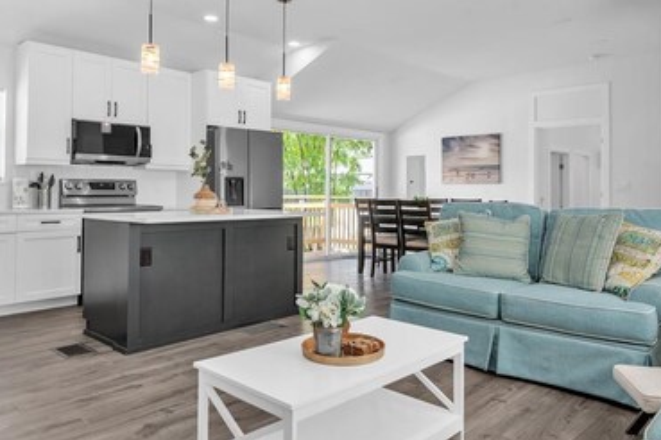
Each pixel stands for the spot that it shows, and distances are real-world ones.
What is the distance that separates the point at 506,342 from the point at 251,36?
4.32 m

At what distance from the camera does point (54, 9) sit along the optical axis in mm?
4713

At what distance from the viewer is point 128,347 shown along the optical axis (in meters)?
3.58

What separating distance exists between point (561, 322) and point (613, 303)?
28 cm

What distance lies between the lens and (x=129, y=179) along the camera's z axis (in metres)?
5.67

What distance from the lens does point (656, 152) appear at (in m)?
6.23

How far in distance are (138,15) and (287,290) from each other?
2963mm

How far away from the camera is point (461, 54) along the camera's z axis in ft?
21.5

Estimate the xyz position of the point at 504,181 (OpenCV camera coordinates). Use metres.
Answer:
(2.54, -0.58, 7.71)

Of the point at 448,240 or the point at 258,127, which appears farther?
the point at 258,127

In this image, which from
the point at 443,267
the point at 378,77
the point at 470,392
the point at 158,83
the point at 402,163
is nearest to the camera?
the point at 470,392

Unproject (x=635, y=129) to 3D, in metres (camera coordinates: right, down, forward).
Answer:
(3.80, -1.13, 6.44)

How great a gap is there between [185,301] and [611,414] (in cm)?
267

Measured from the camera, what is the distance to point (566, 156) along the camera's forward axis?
8.42 meters

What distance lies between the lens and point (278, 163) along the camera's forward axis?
6.38 metres

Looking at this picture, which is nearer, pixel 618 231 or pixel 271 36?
pixel 618 231

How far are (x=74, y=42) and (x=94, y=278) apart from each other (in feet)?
8.72

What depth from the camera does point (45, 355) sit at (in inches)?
143

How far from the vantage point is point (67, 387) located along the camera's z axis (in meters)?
3.07

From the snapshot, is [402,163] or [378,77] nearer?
[378,77]

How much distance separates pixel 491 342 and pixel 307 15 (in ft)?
11.7

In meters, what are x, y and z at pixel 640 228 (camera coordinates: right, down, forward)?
(1.83, 0.04, 3.09)

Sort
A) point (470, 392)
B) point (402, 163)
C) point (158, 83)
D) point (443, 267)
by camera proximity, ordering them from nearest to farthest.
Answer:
point (470, 392) → point (443, 267) → point (158, 83) → point (402, 163)
